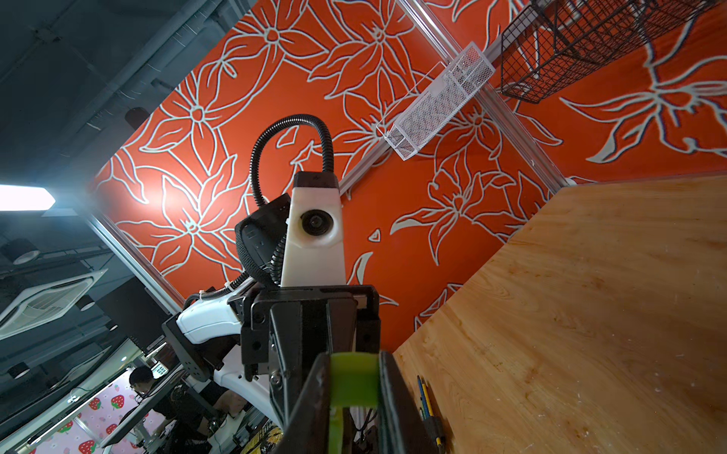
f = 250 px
depth of pixel <564, 391>
It's 34.2 cm away.

How far is pixel <268, 239> from where the picture was taken?
It's 24.6 cm away.

What is the range offset of pixel <373, 270> behind pixel <596, 95>?
About 25.0 cm further away.

distance camera pixel <153, 331>
I'd say 81.7 cm.

Guess how far pixel <456, 167> is from the lens.
That's 75.1 cm.

Give the depth of pixel <521, 308> relative to the camera.
About 50.1 cm.

